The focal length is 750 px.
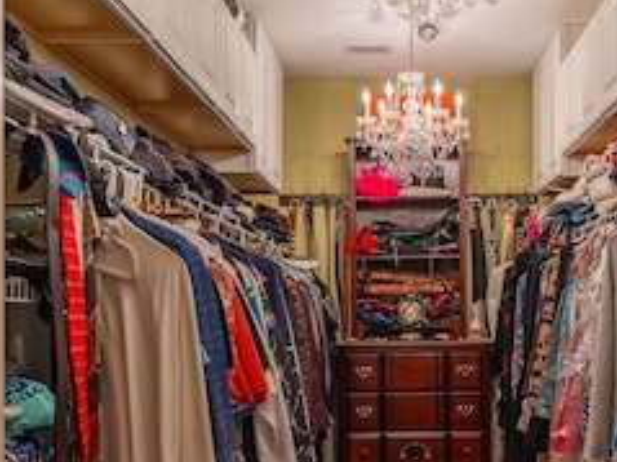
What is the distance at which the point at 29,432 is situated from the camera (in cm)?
123

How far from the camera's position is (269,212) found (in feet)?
13.1

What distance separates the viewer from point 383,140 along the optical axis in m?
3.70

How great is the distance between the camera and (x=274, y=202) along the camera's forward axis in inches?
186

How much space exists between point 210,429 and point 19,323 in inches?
18.4

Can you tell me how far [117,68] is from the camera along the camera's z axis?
8.41ft

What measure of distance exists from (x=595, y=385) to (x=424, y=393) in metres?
2.13

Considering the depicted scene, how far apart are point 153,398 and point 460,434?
270cm

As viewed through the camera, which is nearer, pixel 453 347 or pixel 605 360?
pixel 605 360

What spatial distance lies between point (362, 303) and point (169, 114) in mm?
1820

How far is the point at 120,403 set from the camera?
1510mm

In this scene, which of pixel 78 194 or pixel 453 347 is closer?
pixel 78 194

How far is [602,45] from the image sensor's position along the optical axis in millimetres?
3168

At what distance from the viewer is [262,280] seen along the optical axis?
263cm

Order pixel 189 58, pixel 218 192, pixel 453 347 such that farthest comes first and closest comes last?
1. pixel 453 347
2. pixel 218 192
3. pixel 189 58

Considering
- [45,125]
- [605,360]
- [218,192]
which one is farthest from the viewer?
[218,192]

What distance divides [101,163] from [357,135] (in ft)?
9.87

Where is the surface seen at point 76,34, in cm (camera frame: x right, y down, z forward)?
(-68, -57, 223)

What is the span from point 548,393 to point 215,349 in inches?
54.5

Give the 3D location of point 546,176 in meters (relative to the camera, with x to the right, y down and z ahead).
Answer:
(1.31, -0.29, 4.20)

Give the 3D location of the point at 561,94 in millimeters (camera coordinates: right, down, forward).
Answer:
(1267, -674, 3857)

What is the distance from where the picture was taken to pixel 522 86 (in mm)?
4761
